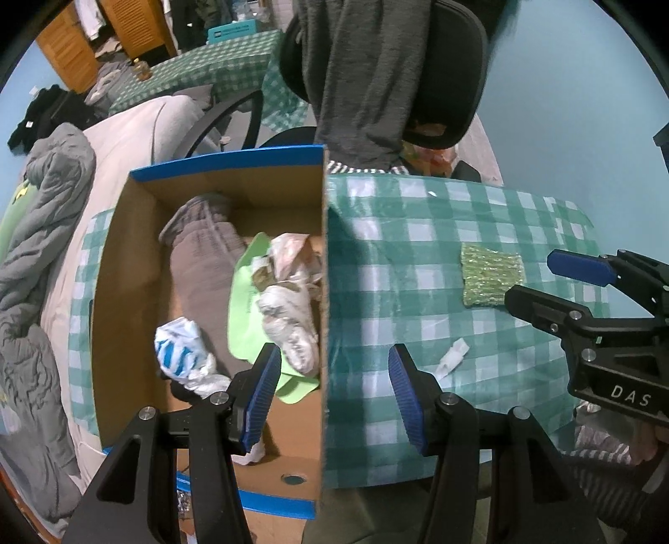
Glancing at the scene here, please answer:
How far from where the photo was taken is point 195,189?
0.251m

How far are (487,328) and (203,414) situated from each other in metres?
0.316

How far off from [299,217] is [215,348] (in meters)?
0.178

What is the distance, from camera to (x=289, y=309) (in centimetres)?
21.4

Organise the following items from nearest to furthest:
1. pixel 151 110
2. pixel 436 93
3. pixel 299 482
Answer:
pixel 299 482, pixel 436 93, pixel 151 110

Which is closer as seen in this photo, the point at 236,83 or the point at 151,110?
the point at 151,110

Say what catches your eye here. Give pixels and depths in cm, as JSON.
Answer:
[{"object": "cardboard box", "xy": [209, 180], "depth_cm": 23.8}]

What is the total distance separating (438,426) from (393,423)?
222mm

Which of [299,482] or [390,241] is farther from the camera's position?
[390,241]

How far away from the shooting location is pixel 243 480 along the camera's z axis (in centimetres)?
17.4

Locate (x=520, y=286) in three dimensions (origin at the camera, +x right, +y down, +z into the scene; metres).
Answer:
(0.104, 0.002, 0.115)

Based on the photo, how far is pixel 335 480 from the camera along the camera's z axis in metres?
0.238

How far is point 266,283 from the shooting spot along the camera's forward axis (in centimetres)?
23.6

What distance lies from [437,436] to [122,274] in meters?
0.310

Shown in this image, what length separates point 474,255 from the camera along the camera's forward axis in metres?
0.288

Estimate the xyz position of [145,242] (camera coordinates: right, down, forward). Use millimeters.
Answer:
(-231, -49, 251)

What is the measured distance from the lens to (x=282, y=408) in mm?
258

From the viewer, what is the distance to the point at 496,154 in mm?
675
